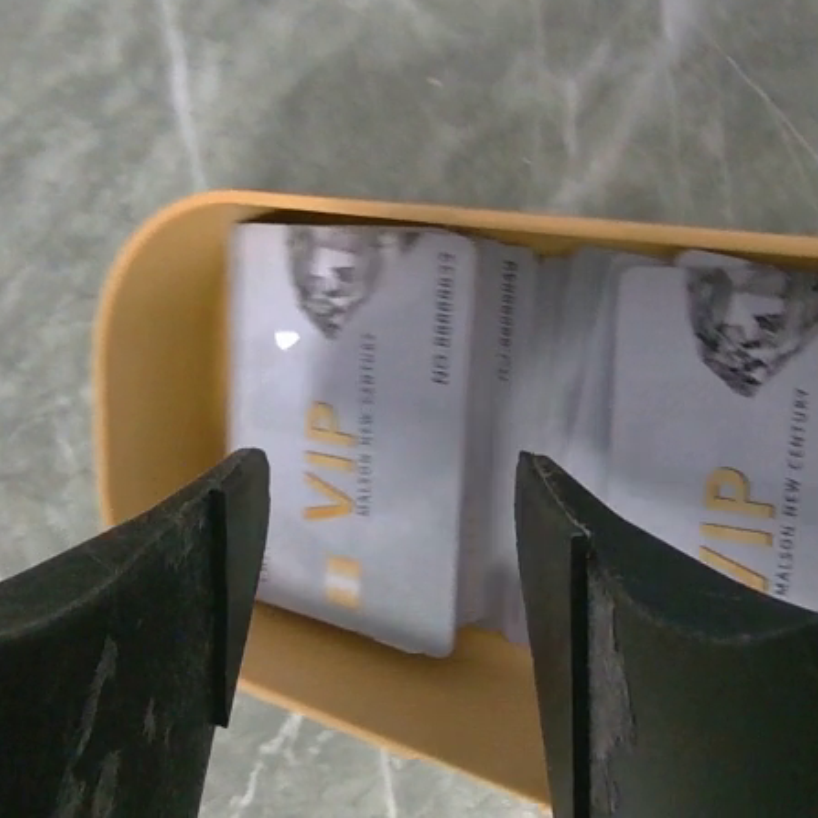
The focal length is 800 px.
Tool tip moves 8.9cm along its heading. Still short of the tray at (152, 288) afterwards?
Nope.
Where does the tray at (152, 288) sit laterally compared with the fingertips? Reply in plain English.
About 5.1cm to the left, I think.
